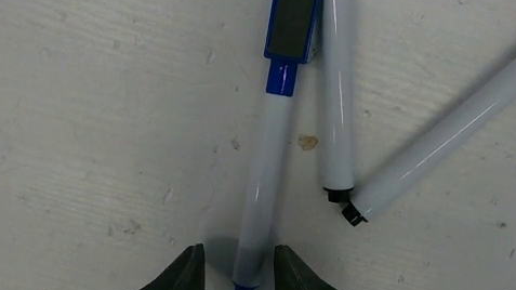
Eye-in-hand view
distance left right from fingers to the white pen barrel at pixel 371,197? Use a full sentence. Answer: The sideways correction needed to align the end effector with the white pen barrel at pixel 371,197 is 43 mm right.
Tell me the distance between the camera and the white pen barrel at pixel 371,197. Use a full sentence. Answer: The white pen barrel at pixel 371,197 lies at roughly 137 mm from the camera.
